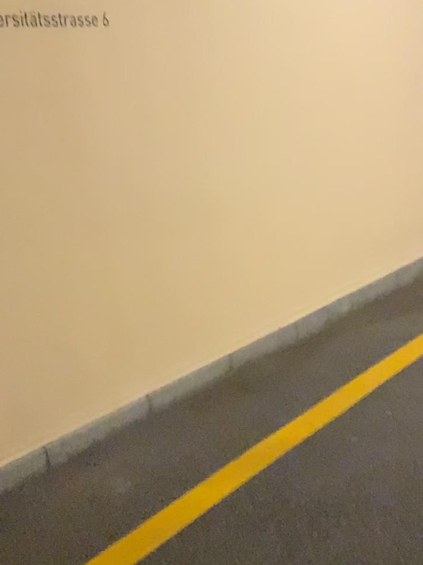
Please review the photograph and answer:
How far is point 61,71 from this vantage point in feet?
12.6

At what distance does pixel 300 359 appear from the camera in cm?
479

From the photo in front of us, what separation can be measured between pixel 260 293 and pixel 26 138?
1.73 m

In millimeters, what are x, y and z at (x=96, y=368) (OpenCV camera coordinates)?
(-495, 371, 4082)

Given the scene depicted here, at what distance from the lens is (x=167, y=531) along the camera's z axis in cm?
310

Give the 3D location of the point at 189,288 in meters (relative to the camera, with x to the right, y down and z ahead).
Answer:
(-0.10, 0.03, 4.56)

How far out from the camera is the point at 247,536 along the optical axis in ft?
9.87

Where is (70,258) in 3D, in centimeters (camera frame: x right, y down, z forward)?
(-59, -10, 394)

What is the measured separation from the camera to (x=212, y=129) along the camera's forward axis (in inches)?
182

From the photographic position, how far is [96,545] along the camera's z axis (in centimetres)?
309

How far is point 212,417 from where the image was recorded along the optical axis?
4.14 m

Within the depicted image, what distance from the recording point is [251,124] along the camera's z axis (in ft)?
16.0

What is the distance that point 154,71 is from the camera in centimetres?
429
